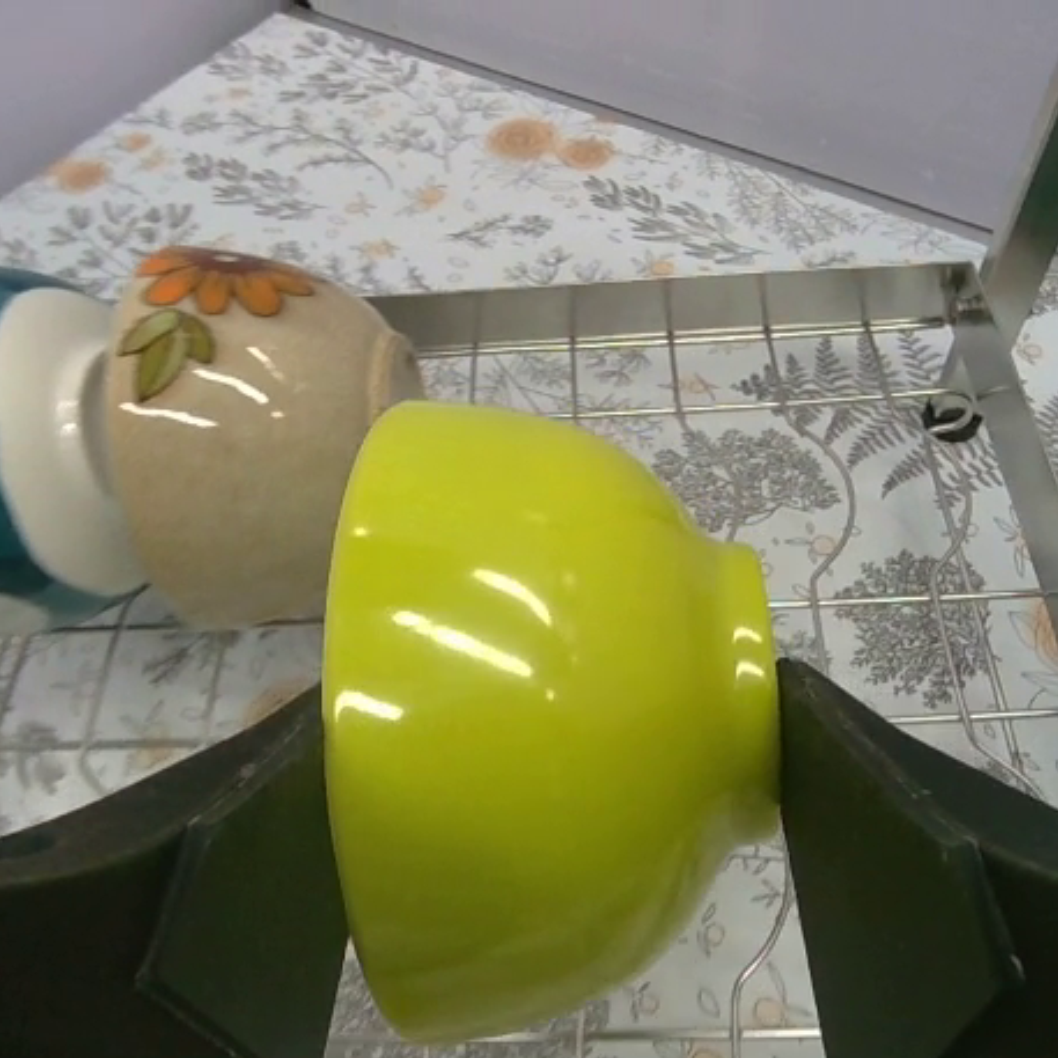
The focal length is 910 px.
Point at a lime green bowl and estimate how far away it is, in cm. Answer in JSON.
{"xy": [552, 654], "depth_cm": 11.3}
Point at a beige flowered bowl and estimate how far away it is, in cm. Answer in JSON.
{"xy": [253, 371], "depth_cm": 23.1}
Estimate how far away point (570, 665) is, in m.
0.113
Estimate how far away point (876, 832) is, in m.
0.094
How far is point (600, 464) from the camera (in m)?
0.130
